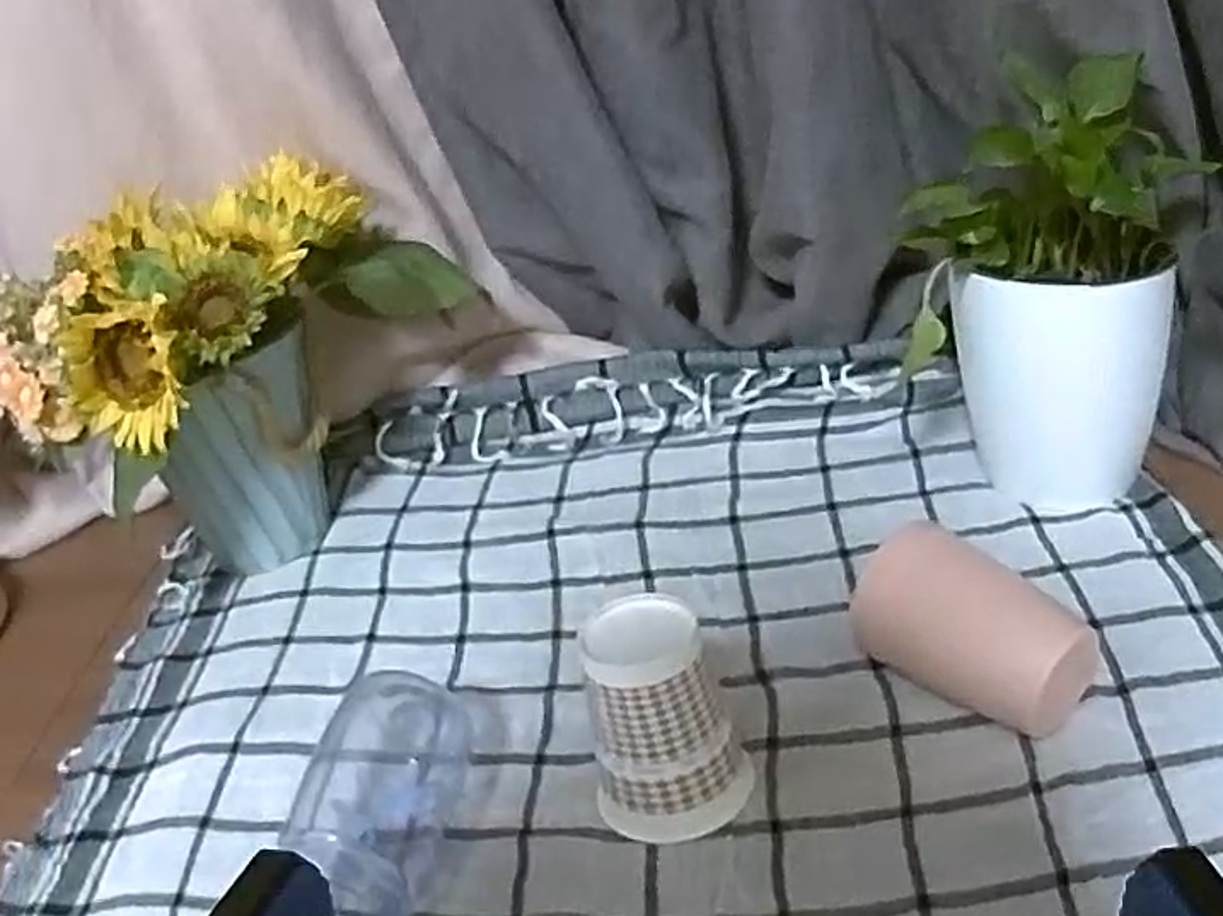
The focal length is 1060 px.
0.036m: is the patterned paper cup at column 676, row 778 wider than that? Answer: yes
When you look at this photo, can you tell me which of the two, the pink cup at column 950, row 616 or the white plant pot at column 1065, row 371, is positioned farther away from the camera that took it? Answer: white plant pot
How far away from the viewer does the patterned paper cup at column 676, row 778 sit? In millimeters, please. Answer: 439
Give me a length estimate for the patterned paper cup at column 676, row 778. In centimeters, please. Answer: 10.9
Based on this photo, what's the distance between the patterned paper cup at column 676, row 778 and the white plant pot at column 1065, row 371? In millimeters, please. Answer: 320
